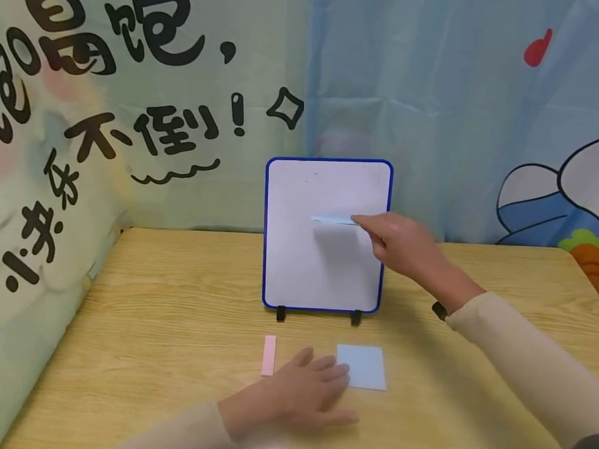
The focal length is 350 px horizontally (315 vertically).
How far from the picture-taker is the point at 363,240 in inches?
24.08

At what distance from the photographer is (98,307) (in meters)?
0.652

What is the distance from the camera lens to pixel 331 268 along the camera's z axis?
0.613 meters

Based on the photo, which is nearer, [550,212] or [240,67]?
[240,67]

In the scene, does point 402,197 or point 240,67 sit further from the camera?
point 402,197

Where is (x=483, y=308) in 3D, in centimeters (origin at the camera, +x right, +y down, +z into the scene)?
(20.5, 10.4, 40.5)

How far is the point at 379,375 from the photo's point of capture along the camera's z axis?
0.580 m

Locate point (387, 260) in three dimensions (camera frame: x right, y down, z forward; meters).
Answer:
(0.122, 0.055, 0.494)

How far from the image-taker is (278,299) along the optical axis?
63.3cm

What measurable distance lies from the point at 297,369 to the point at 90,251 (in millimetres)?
475

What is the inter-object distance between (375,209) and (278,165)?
0.184 m

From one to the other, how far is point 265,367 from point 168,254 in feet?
1.164

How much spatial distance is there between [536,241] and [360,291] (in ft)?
1.565

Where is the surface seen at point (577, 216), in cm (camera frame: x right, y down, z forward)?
(56.6, -1.8, 75.6)

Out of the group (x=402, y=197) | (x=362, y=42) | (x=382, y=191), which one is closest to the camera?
(x=362, y=42)

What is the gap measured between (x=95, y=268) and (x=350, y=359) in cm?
53.9

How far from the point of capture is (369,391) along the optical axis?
1.839ft

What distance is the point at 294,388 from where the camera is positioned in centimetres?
47.0

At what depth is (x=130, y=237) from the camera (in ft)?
2.607

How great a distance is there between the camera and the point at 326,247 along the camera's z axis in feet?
1.995

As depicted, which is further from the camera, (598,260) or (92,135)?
(598,260)

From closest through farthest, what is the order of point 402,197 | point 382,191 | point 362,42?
point 362,42
point 382,191
point 402,197

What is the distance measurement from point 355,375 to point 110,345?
0.427 meters
